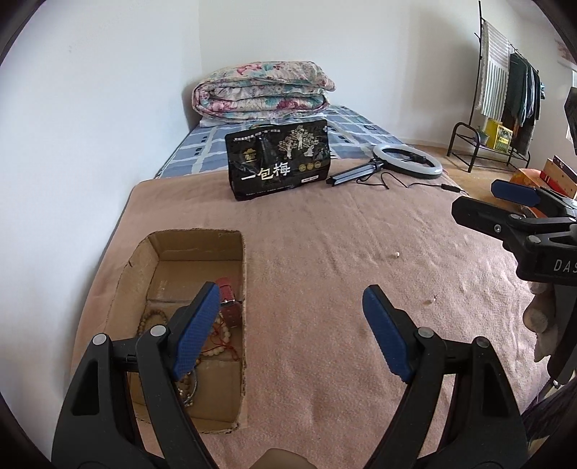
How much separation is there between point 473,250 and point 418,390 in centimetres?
46.2

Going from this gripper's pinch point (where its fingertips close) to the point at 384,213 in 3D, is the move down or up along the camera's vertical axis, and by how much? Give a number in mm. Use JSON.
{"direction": "up", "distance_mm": 64}

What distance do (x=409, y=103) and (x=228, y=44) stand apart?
1.553 m

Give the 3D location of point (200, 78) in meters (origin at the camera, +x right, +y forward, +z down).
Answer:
(-0.596, 1.162, -1.005)

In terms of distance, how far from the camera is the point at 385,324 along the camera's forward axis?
0.084 m

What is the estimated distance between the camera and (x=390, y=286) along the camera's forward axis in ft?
0.998

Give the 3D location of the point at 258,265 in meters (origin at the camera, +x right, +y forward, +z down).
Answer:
(-0.048, 0.343, 0.059)

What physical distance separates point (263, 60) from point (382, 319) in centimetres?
165.8

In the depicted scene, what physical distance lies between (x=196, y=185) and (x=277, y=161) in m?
0.220

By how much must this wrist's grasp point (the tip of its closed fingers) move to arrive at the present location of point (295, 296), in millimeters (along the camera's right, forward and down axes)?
(9, 170, 61)

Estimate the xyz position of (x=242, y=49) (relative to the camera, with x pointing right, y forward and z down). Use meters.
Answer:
(-0.319, 1.131, -1.215)

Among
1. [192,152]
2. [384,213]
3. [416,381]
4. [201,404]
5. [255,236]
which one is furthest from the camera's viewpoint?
[192,152]

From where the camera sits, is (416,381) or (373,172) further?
(373,172)

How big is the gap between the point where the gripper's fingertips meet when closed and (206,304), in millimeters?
52

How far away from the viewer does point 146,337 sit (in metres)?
0.066

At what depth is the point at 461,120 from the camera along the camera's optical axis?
5.289 ft

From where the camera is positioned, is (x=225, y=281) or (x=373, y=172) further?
(x=373, y=172)

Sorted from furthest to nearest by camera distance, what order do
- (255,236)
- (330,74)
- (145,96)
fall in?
(330,74) → (145,96) → (255,236)

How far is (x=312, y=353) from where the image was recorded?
0.237 m

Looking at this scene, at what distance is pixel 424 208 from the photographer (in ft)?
1.505

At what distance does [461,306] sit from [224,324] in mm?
362

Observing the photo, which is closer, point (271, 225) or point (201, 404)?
point (201, 404)

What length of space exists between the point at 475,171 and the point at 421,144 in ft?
2.033

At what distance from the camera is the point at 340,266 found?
1.115 feet

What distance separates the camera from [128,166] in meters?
0.480

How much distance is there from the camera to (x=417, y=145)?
5.864 feet

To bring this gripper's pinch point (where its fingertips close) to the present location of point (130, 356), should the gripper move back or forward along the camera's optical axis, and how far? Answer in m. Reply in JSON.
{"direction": "back", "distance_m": 0.072}
